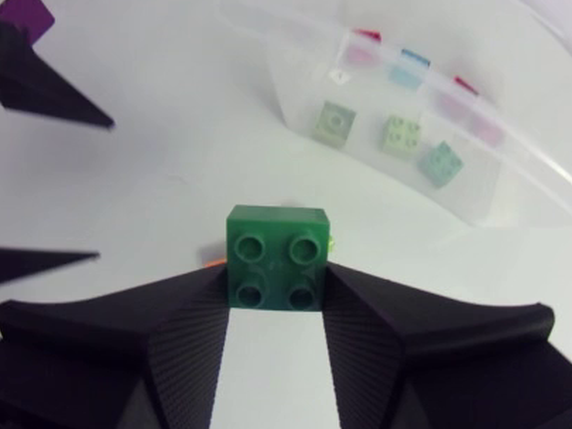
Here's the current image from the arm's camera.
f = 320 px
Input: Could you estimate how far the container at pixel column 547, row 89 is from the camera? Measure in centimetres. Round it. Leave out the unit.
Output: 22
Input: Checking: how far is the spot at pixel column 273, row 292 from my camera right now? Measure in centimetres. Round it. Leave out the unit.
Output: 10
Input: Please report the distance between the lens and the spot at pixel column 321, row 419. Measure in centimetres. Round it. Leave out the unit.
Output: 25
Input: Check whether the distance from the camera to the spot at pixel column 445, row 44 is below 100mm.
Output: no
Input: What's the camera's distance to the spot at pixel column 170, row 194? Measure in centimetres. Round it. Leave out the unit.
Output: 28
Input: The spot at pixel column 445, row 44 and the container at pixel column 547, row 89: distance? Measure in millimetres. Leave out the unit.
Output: 117
